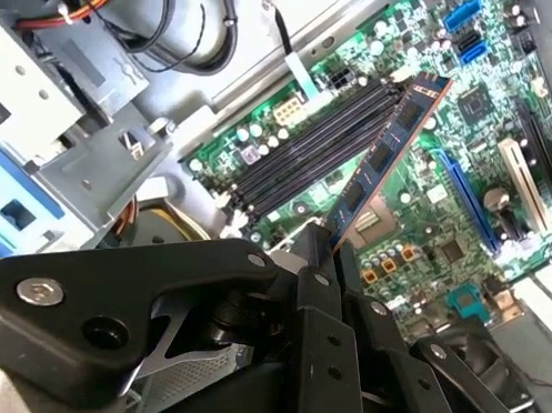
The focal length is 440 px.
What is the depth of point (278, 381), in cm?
8.2
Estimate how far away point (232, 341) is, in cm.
10.6
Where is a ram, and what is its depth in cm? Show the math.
Location: (390, 138)
Opposite edges: (331, 228), (437, 75)
Size in pixels = √((437 − 331)² + (228 − 75)²) = 186 px
True size ≈ 6.1 cm
Distance from the camera = focal length × true size / size in pixels = 440 × 6.1 / 186 = 14.4 cm
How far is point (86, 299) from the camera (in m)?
0.073
